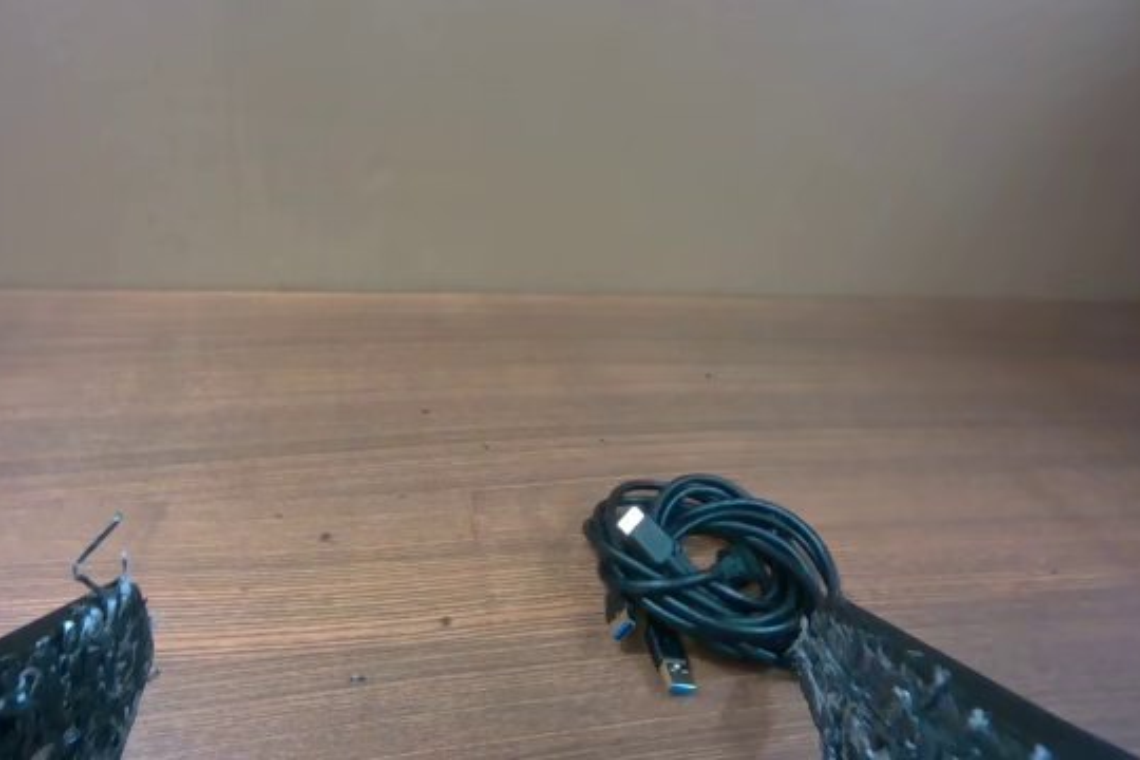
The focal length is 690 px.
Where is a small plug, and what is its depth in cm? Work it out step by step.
Location: (661, 640)
Endpoints: (657, 621), (681, 695)
Size in the image = sqrt((681 - 657)^2 + (695 - 621)^2) = 78 px
Real size: about 3.2 cm
Depth = focal length * real size / size in the image = 690 * 3.2 / 78 = 28.3 cm
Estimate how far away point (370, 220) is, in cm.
59.1
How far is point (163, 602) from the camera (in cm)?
30.6
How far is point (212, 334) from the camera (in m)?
0.53
